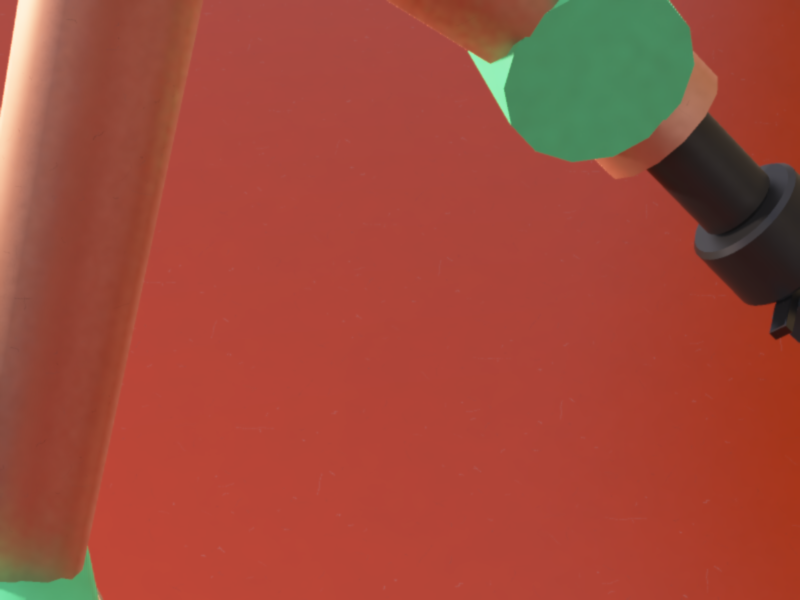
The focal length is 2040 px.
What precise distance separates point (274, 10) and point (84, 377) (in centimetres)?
244.1

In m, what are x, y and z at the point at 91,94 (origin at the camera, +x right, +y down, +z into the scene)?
(-0.118, -0.078, 0.779)

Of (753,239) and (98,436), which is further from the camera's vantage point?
(753,239)

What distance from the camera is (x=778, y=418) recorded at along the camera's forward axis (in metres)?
2.471

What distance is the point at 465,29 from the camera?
0.881 meters

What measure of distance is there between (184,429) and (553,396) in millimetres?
450

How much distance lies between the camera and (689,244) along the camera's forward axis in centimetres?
276.0

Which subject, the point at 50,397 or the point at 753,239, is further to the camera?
the point at 753,239

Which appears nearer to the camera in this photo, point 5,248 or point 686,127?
point 5,248

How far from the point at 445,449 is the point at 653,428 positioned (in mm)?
255

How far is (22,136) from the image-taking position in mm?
798

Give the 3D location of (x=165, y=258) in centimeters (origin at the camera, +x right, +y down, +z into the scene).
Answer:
(-31.0, -5.5, 270.2)

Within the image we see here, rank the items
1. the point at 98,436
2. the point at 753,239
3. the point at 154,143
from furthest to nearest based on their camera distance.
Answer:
the point at 753,239, the point at 98,436, the point at 154,143

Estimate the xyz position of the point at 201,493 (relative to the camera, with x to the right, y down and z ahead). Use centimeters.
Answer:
(-22.7, 22.1, 233.6)

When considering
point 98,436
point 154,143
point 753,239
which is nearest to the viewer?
point 154,143

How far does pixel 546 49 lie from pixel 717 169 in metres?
0.120

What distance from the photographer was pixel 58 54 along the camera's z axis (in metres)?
0.773

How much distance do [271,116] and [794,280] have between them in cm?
206.1

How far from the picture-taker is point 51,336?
841mm

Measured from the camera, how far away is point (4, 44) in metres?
3.140

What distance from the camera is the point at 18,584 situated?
0.913 m

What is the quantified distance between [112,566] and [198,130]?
0.898 metres

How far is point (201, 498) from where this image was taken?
7.643 feet
